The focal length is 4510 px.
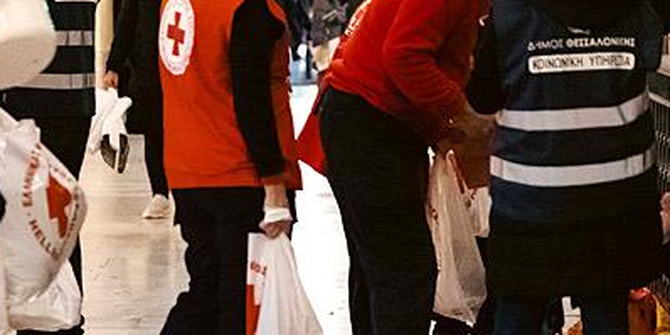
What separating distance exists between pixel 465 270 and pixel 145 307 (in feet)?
17.7

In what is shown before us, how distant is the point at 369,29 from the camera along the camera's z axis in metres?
14.5

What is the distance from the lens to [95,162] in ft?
131

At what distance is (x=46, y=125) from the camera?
17.1 metres

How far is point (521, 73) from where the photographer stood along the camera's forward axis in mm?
12943

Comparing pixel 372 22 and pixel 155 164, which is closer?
pixel 372 22

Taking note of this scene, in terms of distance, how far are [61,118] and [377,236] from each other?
3054 mm

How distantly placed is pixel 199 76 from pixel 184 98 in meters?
0.11

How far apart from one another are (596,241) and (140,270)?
1115 cm

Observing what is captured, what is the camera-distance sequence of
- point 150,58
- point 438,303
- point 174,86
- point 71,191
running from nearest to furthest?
point 71,191
point 174,86
point 438,303
point 150,58

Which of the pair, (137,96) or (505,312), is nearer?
(505,312)

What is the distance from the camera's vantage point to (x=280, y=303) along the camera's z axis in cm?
1318

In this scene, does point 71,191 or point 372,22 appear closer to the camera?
point 71,191

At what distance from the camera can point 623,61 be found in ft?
42.3

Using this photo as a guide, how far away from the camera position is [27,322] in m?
13.4

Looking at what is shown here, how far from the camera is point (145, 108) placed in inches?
949

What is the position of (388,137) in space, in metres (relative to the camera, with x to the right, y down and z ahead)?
(0.17, -0.10, 14.42)

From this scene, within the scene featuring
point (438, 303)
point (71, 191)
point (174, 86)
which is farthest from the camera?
point (438, 303)

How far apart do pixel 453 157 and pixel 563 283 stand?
2.85m

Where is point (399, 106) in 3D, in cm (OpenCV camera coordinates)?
(21, -19, 1435)

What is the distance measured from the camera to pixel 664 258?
14.9 metres

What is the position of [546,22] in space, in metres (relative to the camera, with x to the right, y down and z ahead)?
(0.60, -0.41, 12.85)

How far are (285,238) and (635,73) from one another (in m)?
1.16
